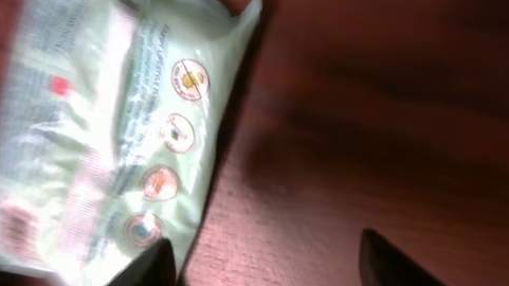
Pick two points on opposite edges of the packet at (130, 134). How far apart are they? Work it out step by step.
True size: about 7.5 cm
Edges: (1, 98), (213, 158)
Size in the image = sqrt((213 - 1)^2 + (158 - 98)^2) = 220 px
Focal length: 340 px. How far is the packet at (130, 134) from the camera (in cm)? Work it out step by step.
Distance from the camera = focal length * true size / size in the image = 340 * 7.5 / 220 = 11.6 cm
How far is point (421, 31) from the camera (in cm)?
11.2
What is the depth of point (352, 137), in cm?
12.0
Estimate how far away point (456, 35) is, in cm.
11.1
